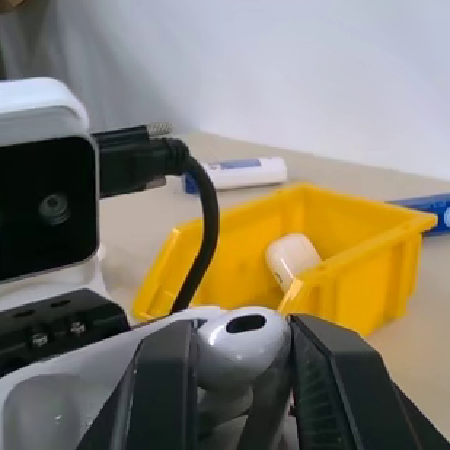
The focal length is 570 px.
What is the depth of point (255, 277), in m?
0.481
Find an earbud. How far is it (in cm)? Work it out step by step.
Location: (241, 342)
Edge pixels: (243, 308), (243, 385)
Span in the image = 385 - 308 = 77 px
Actual span ≈ 1.3 cm
Distance = focal length × actual span / span in the image = 570 × 1.3 / 77 = 9.6 cm
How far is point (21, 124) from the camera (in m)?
0.136
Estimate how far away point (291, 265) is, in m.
0.470
